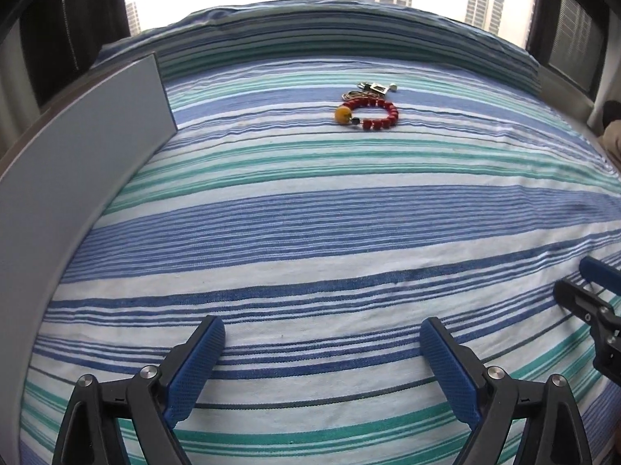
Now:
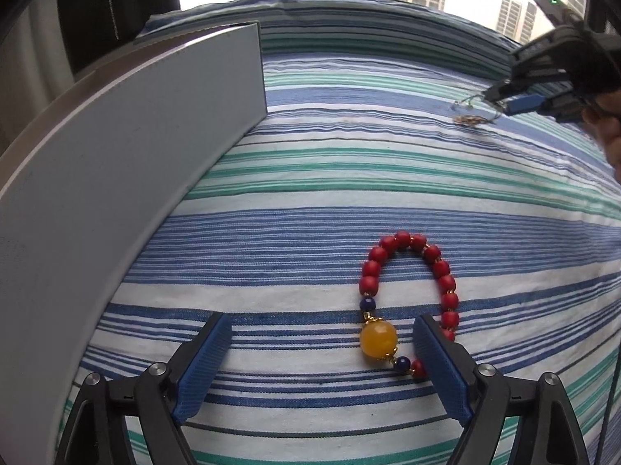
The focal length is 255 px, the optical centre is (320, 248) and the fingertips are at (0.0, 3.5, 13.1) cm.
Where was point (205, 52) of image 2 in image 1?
[111, 90]
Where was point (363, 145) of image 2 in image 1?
[248, 144]
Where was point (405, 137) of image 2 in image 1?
[295, 129]
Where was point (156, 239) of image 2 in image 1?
[85, 248]
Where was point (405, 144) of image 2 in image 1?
[291, 135]
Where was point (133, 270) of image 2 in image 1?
[68, 274]
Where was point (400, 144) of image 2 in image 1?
[285, 137]
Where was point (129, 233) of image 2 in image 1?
[62, 245]
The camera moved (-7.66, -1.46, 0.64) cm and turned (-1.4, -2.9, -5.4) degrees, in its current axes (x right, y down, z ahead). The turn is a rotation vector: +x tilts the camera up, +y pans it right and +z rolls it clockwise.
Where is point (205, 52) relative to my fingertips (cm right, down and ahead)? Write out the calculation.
Match in image 1: (111, 90)
Lens distortion: too large to triangulate
Estimated depth ≈ 11.3 cm
Right of the camera ≈ -7.3 cm
Down from the camera ≈ -12.5 cm
Offset = (right, down, depth) - fingertips = (-7.3, -12.5, 11.3) - (0.0, 3.5, 13.1) = (-7.3, -16.0, -1.8) cm
Between the fingers? no
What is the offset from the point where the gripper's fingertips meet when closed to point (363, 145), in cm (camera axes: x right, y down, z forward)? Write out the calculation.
Match in image 1: (248, 144)
Lens distortion: too large to triangulate
Estimated depth ≈ 18.7 cm
Right of the camera ≈ 3.4 cm
Down from the camera ≈ -8.2 cm
Offset = (right, down, depth) - fingertips = (3.4, -8.2, 18.7) - (0.0, 3.5, 13.1) = (3.4, -11.7, 5.6) cm
Between the fingers? no
